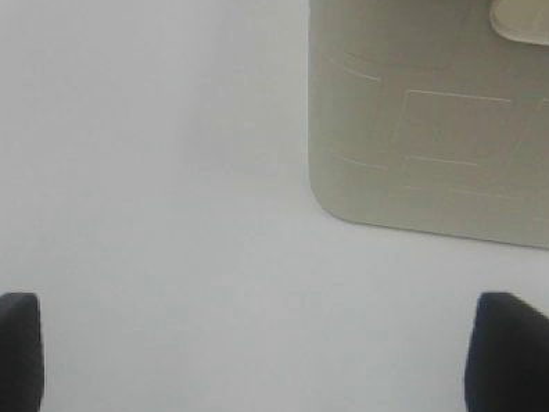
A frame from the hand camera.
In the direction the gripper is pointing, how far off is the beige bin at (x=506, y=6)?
Still 17.7 cm.

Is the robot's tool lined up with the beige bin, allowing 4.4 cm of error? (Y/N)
N.

